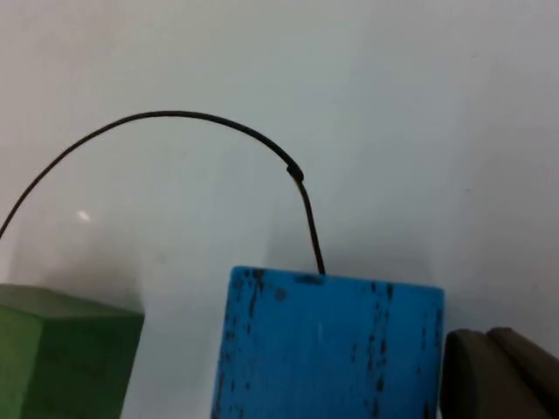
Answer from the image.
Query: From where the camera is, is the surface at (149, 167) the more distant one compared to the surface at (474, 223)?
A. No
B. Yes
Result: B.
Query: From where the camera is, is the surface at (73, 81) the more distant one compared to the surface at (417, 376)?
A. No
B. Yes
Result: B.
Query: From where the camera is, is the surface at (356, 227) the more distant one compared to the surface at (167, 132)?
A. Yes
B. No
Result: B.
